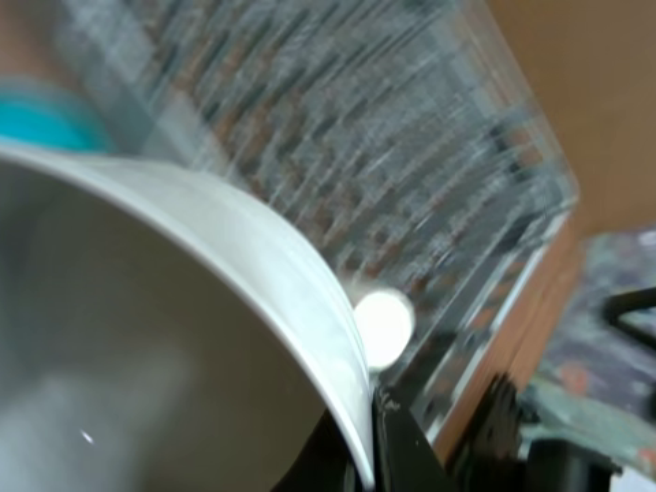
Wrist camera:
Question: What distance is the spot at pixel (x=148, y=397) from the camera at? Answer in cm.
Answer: 13.5

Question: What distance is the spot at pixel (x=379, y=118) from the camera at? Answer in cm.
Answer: 55.0

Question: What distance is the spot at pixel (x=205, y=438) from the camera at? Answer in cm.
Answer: 13.4

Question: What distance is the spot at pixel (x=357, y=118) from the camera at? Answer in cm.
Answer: 53.0

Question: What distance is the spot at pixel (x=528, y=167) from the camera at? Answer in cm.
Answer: 64.2

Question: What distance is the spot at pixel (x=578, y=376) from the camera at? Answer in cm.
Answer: 95.0

